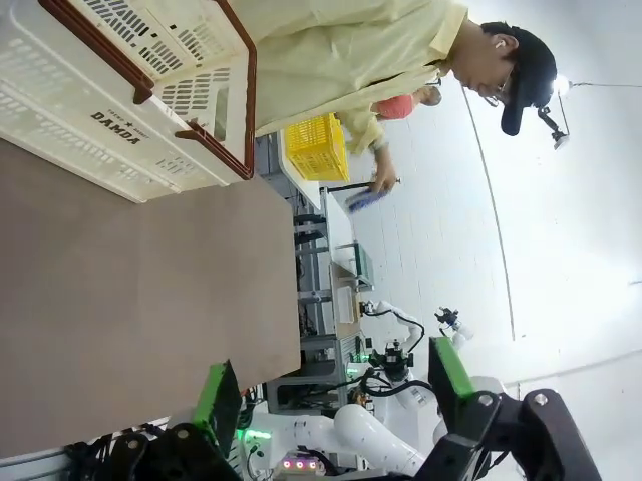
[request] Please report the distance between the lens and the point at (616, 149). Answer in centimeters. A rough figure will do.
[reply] Roughly 347 centimeters.
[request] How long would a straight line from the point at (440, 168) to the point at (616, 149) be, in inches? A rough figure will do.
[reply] Approximately 100 inches.
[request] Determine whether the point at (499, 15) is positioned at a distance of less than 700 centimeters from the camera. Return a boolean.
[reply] true
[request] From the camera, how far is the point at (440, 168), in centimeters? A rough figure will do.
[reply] Depth: 430 centimeters.
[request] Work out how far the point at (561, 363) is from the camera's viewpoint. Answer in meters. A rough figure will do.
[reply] I'd say 3.58 meters.
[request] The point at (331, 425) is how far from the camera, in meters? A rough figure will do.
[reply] About 0.93 meters from the camera.
